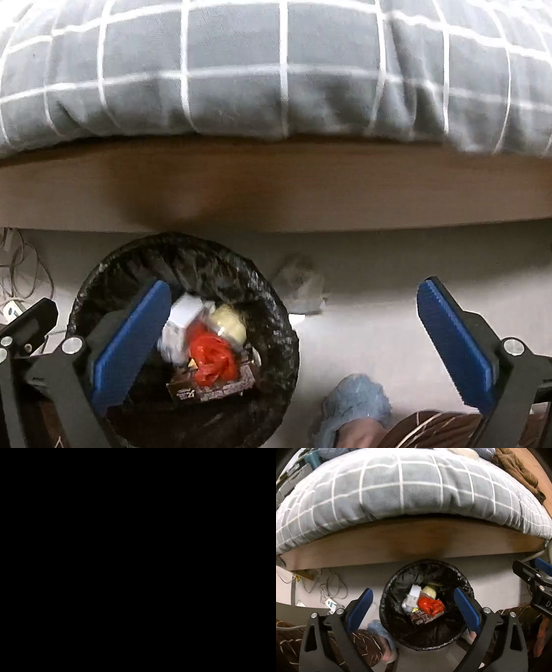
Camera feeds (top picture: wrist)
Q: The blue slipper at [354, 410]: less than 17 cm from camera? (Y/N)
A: N.
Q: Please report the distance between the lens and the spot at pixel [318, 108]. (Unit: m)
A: 0.143 m.
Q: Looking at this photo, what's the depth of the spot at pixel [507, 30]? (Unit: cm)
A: 12.3 cm.
